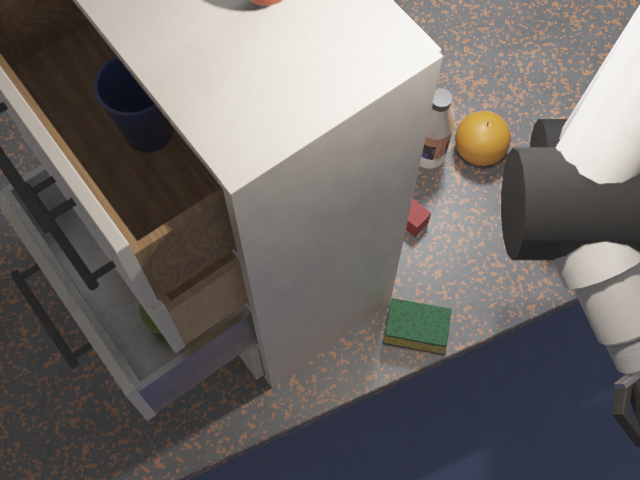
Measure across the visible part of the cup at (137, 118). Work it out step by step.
Physical span ≈ 9.5 cm
Edge pixels: (99, 70), (161, 148)
Span in the image = √((161 − 99)² + (148 − 70)²) = 100 px
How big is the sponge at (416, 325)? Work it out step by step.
Physical span ≈ 8.5 cm
Edge pixels: (387, 320), (448, 331)
Span in the image = √((448 − 387)² + (331 − 320)²) = 62 px
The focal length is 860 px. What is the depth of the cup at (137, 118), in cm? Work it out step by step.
Depth = focal length × physical span / span in the image = 860 × 9.5 / 100 = 81.7 cm
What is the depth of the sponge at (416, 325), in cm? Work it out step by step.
Depth = focal length × physical span / span in the image = 860 × 8.5 / 62 = 117.9 cm
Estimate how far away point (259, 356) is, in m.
1.103
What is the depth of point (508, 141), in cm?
128.7
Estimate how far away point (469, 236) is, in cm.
128.5
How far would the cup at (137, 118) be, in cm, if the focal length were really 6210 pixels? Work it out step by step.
Depth = focal length × physical span / span in the image = 6210 × 9.5 / 100 = 590.0 cm
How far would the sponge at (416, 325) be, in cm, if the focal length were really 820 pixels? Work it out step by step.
Depth = focal length × physical span / span in the image = 820 × 8.5 / 62 = 112.4 cm
